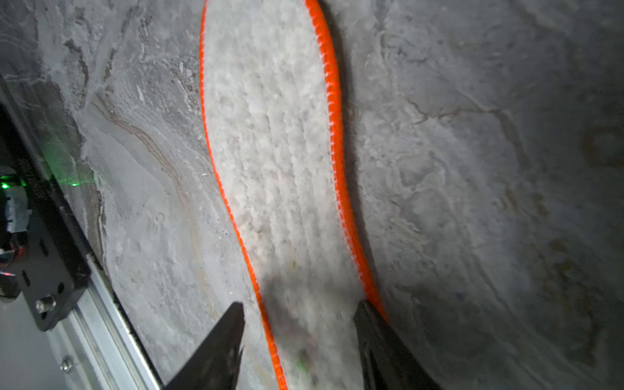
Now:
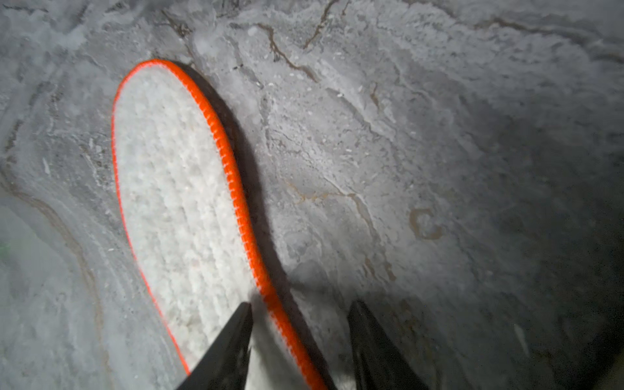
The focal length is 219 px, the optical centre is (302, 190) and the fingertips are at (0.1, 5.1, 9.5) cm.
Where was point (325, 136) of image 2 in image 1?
[464, 38]
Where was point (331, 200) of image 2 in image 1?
[464, 118]
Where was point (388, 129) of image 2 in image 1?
[564, 20]
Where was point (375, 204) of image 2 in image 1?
[528, 122]
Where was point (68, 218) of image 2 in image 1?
[163, 144]
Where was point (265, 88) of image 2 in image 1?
out of view
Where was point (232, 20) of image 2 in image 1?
out of view
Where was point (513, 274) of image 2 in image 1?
out of view
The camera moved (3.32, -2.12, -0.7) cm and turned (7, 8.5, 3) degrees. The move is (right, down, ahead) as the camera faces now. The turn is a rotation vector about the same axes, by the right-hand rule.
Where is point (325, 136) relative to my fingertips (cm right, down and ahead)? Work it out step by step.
Same point in image 1: (464, 38)
Lens distortion: small
Corrected for the turn = (464, 38) rotated by (-7, -8.5, -3) degrees = (403, 79)
Disparity in x = 403 - 325 = 78 px
Pixels from centre = 403 - 302 = 101 px
Depth = (focal length * move right - pixels from centre * move ahead) / disparity = (219 * 3.32 - 101 * (-0.7)) / 78 = (727.08 - (-70.7)) / 78 = 797.78 / 78 = 10.2 cm
Right of the camera: about 1.1 cm
Down from the camera: about -2.3 cm
From the fingertips = (right, down, depth) - fingertips = (1.1, -2.3, 10.2) - (0.1, 5.1, 9.5) = (1.0, -7.4, 0.7) cm
Would closing now pinch that exact spot? no
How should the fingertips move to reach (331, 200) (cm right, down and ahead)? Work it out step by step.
Same point in image 1: (464, 118)
Lens distortion: small
Corrected for the turn = (464, 118) rotated by (-7, -8.5, -3) degrees = (412, 145)
Disparity in x = 412 - 331 = 81 px
Pixels from centre = 412 - 302 = 110 px
Depth = (focal length * move right - pixels from centre * move ahead) / disparity = (219 * 3.32 - 110 * (-0.7)) / 81 = (727.08 - (-77)) / 81 = 804.08 / 81 = 9.9 cm
Right of the camera = (x - centre x) * depth / focal length = (331 - 302) * 9.9 / 219 = 1.3 cm
Down from the camera = (y - centre y) * depth / focal length = (200 - 190) * 9.9 / 219 = 0.5 cm
From the fingertips = (right, down, depth) - fingertips = (1.3, 0.5, 9.9) - (0.1, 5.1, 9.5) = (1.2, -4.6, 0.4) cm
Would closing now pinch that exact spot? no
